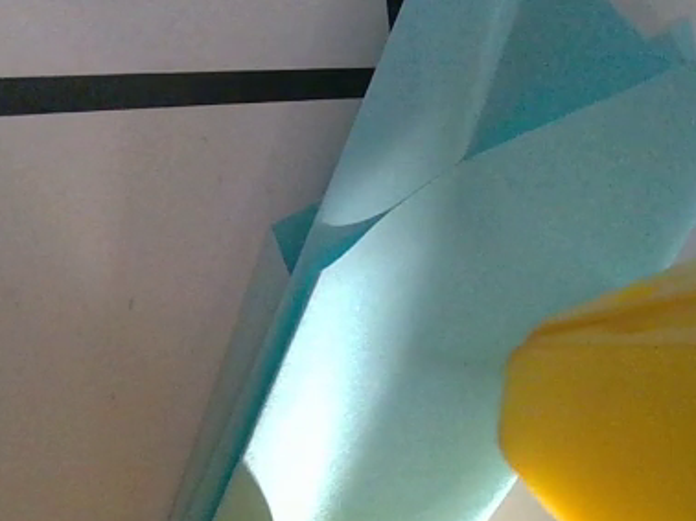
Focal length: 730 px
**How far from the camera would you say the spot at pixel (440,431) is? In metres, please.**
approximately 0.104 metres

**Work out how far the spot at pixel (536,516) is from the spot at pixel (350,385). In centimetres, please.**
approximately 4.6 centimetres

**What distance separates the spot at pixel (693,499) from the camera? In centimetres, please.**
approximately 6.6 centimetres

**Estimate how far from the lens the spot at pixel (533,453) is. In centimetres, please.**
approximately 8.2 centimetres

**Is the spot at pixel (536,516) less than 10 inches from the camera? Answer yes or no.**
yes

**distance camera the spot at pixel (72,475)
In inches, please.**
approximately 3.1 inches

